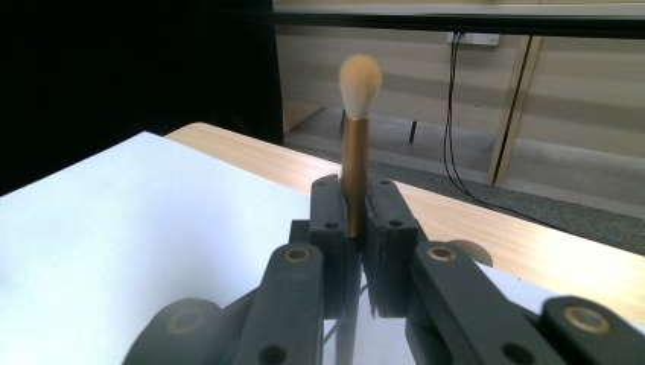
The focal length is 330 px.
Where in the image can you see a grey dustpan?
not visible

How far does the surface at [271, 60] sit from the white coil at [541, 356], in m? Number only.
not in this picture

